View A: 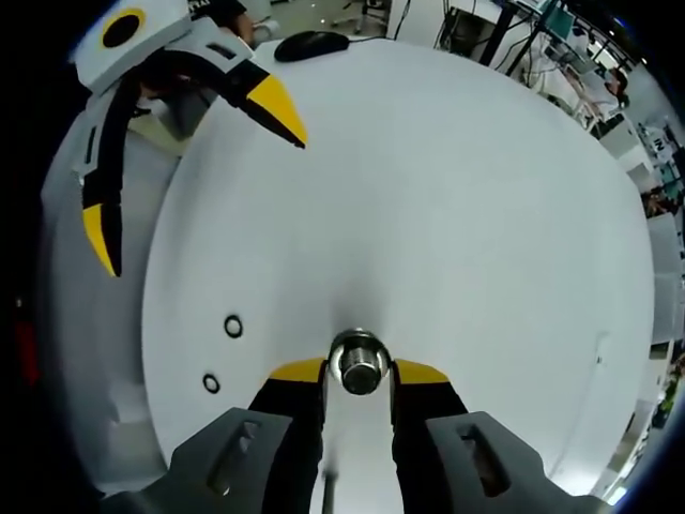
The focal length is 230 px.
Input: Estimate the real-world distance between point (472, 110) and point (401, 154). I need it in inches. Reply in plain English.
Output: That's roughly 5.4 inches.
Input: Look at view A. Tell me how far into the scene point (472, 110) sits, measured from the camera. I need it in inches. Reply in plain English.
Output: Its depth is about 8.1 inches.
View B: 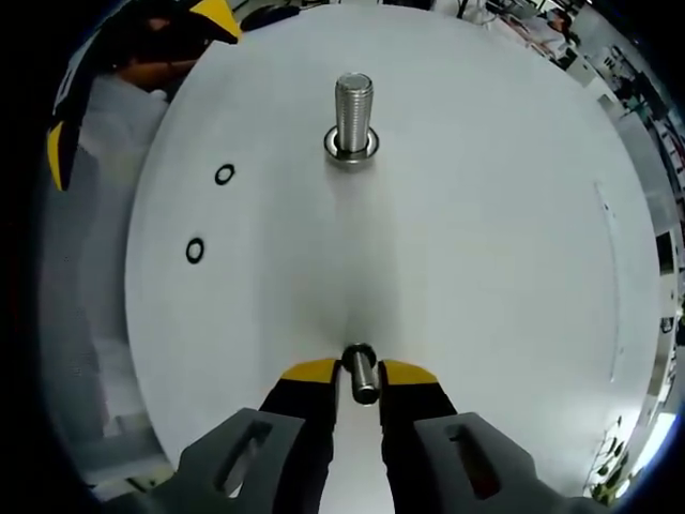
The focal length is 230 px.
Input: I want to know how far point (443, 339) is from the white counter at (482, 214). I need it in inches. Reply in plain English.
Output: I'd say 3.7 inches.
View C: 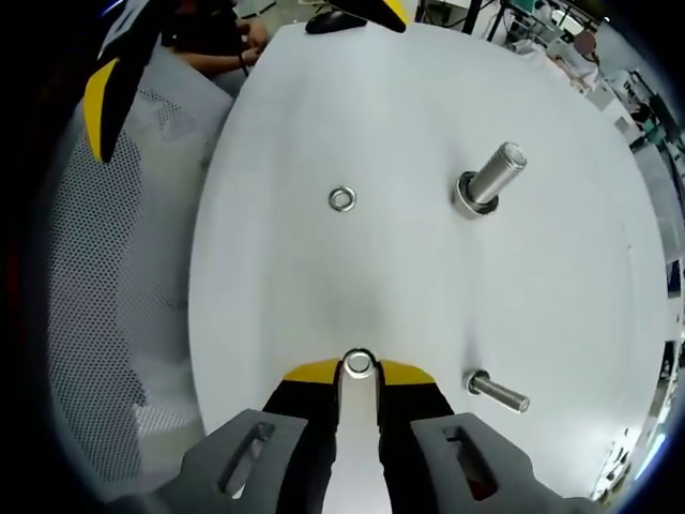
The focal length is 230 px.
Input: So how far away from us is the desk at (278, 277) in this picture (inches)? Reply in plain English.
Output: 5.8 inches or so.
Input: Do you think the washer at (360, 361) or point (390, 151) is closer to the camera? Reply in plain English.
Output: The washer at (360, 361).
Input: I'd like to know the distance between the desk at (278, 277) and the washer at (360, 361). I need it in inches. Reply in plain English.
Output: Estimated: 3.0 inches.
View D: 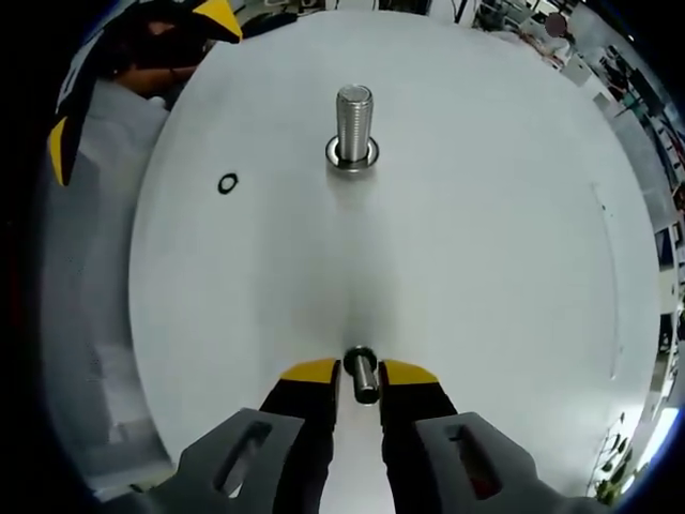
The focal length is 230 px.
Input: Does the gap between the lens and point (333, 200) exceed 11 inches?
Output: No.
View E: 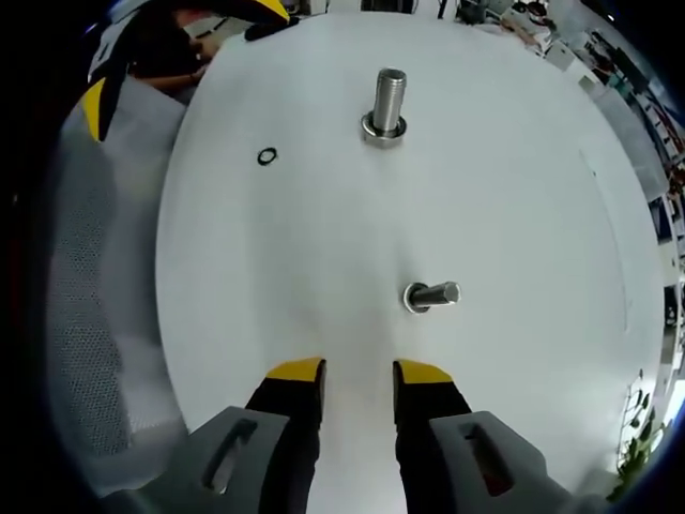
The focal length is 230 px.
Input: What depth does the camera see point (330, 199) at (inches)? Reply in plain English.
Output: Roughly 6.3 inches from the viewpoint.
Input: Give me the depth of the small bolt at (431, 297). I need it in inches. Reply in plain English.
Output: Looks like 4.3 inches.
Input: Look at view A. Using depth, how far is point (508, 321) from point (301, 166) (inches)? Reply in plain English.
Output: About 9.1 inches.
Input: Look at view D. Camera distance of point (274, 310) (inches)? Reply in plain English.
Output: Its depth is about 5.4 inches.
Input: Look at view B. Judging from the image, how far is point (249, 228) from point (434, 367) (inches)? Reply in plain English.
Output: 6.0 inches
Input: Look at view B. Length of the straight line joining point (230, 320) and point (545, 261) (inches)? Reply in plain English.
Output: Around 9.7 inches.
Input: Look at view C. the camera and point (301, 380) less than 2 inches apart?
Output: No.
